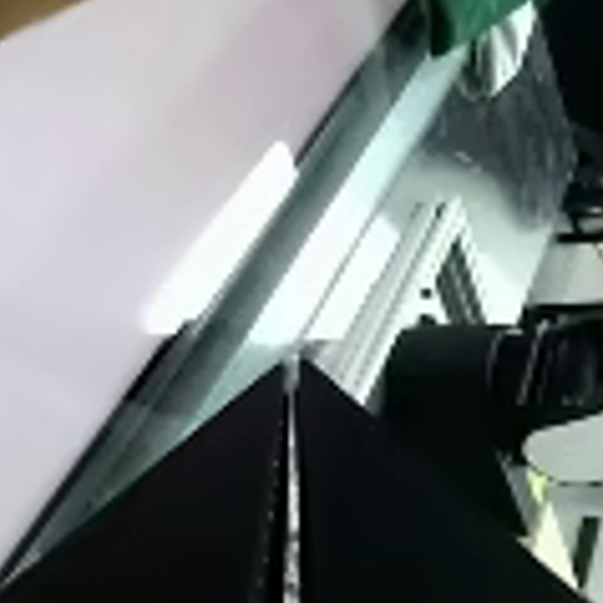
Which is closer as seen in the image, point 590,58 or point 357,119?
point 357,119

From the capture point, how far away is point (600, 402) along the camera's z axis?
73.3cm

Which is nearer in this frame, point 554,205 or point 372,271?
point 372,271

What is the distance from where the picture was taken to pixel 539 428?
0.74m

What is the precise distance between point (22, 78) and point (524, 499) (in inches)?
16.72

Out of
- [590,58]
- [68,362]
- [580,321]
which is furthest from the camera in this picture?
[590,58]

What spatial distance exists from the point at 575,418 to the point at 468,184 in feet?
1.02

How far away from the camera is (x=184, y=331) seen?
65.6 cm

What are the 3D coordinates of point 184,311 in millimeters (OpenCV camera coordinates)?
(-63, 5, 657)

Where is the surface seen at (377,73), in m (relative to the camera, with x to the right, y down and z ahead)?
(0.055, -0.164, 0.869)

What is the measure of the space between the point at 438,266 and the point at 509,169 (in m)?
0.24

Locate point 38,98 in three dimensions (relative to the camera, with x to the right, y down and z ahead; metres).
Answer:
(-0.122, -0.094, 0.557)

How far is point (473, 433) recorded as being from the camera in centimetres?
74.9

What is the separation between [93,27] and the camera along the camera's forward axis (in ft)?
1.94

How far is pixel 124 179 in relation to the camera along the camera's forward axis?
61.3 centimetres

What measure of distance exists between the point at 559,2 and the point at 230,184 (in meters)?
1.18

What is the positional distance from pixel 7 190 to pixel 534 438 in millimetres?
366

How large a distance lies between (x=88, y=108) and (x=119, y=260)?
77mm

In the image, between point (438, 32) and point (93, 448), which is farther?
point (438, 32)

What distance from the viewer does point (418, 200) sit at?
2.965 ft

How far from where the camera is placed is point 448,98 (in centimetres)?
96.3

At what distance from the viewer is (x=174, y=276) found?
0.65 meters

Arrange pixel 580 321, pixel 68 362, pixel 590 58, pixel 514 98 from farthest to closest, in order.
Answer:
pixel 590 58
pixel 514 98
pixel 580 321
pixel 68 362
